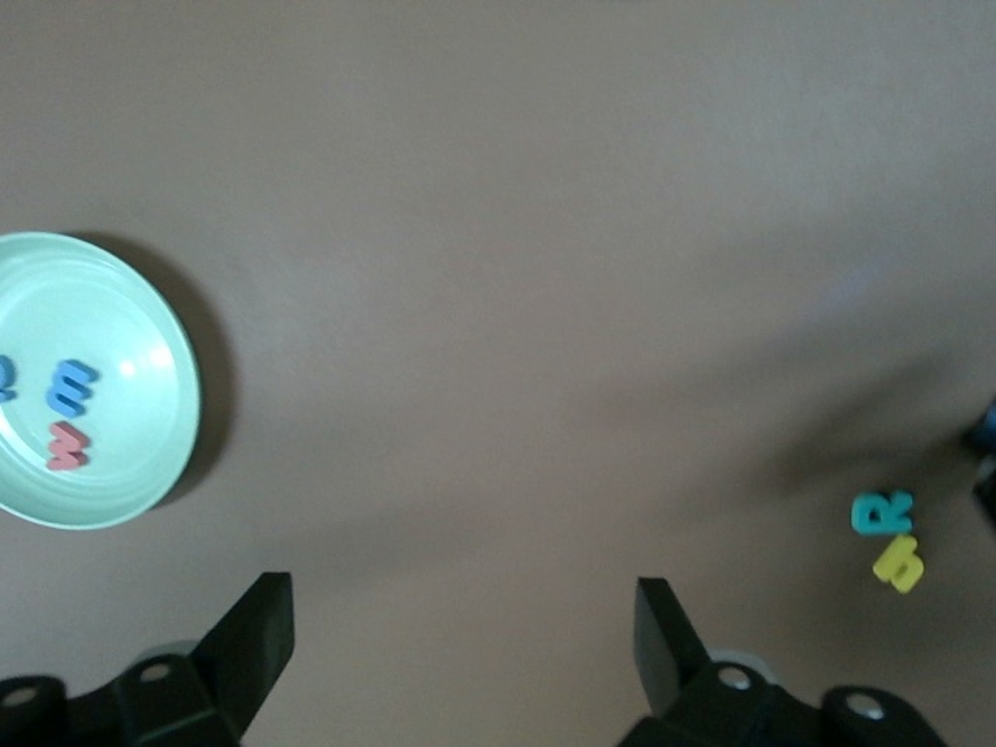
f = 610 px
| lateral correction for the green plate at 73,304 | Left. |
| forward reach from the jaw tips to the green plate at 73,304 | 25 cm. |
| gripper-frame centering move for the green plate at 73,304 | Left by 28 cm and up by 9 cm. |
